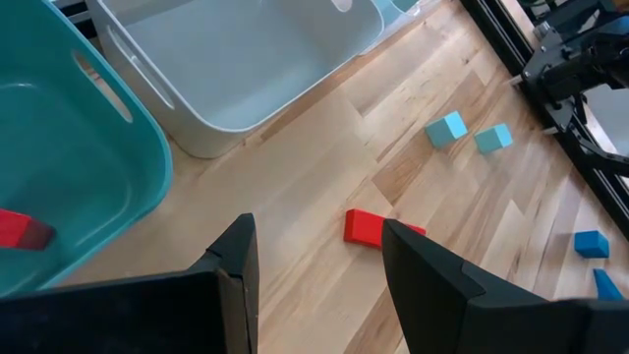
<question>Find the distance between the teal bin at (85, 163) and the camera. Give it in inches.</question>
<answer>8 in</answer>
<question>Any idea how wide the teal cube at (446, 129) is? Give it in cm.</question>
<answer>3 cm</answer>
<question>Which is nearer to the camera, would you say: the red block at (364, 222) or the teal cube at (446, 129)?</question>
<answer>the red block</answer>
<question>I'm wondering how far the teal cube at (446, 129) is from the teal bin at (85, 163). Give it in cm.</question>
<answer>34 cm</answer>
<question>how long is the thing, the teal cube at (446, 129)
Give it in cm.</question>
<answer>4 cm</answer>
